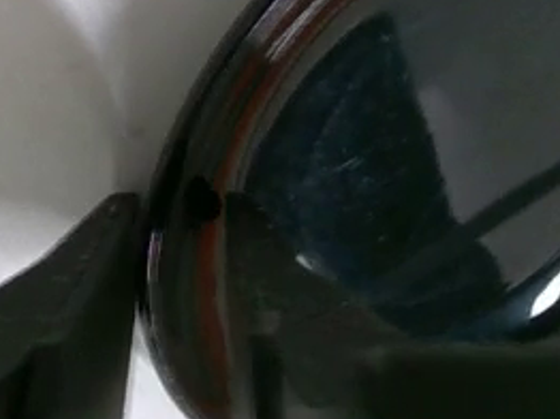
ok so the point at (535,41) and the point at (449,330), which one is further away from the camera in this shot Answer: the point at (449,330)
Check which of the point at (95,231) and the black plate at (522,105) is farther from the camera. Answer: the black plate at (522,105)
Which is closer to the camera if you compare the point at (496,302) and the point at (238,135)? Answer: the point at (238,135)
